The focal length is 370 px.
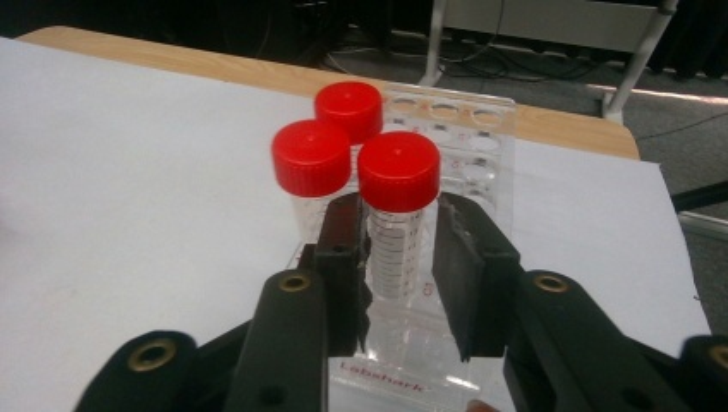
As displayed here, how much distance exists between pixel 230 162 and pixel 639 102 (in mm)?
1844

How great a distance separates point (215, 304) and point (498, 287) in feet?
0.572

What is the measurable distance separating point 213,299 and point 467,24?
159.3 cm

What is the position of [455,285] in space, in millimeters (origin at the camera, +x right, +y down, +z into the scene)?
(21, 18, 83)

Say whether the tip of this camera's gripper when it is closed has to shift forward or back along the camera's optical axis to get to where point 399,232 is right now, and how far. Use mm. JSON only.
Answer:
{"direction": "back", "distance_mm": 28}

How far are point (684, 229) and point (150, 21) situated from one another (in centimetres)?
192.1

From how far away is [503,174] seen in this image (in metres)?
0.174

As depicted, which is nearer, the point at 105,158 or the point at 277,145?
the point at 277,145

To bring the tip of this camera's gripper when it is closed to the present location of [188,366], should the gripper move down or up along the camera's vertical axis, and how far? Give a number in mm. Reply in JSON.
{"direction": "down", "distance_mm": 17}

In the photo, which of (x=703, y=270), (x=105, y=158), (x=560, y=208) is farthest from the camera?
(x=703, y=270)

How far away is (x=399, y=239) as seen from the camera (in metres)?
0.086

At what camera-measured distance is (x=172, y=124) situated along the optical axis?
334 millimetres

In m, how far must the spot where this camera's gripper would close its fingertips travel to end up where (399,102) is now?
0.129

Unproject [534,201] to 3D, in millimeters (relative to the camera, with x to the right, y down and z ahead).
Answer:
(118, -2, 257)

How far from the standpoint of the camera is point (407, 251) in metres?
0.089

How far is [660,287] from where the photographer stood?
20.8 cm

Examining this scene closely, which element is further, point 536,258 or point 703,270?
point 703,270

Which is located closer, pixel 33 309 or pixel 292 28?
pixel 33 309

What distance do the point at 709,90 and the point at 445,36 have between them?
121.3 centimetres

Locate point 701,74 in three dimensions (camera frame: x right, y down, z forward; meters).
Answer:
(1.529, -0.591, 1.678)

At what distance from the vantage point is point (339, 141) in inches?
3.74

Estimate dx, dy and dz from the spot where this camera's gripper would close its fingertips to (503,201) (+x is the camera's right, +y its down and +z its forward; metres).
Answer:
(0.052, -0.008, 0.050)

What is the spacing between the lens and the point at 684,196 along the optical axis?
1019mm

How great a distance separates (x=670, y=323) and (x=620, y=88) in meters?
1.510

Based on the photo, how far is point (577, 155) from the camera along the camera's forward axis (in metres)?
0.296

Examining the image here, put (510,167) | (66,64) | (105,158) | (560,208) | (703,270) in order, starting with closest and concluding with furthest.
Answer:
(510,167) < (560,208) < (105,158) < (66,64) < (703,270)

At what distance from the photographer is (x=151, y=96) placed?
14.54 inches
